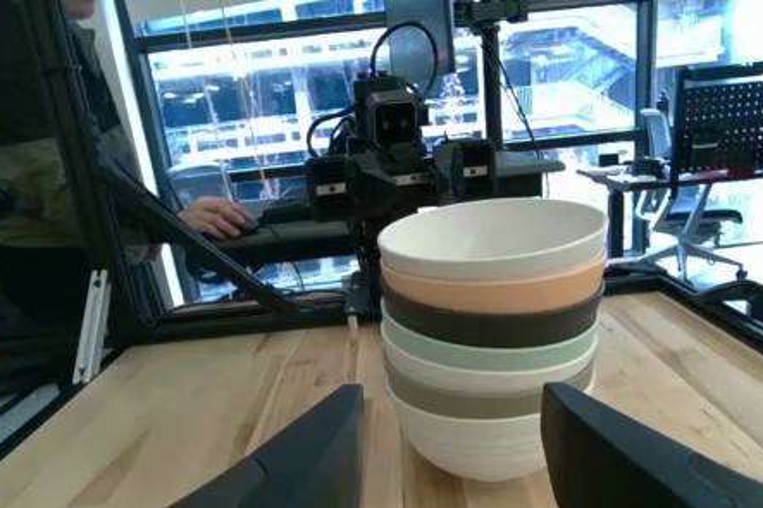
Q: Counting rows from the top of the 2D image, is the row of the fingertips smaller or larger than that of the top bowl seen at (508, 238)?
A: Larger.
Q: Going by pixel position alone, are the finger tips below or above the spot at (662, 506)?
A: Above.
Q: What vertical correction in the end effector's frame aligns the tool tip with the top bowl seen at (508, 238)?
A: Down by 44 mm.
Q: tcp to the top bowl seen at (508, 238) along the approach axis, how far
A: 326 mm.
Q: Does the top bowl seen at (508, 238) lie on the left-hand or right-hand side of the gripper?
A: Right.
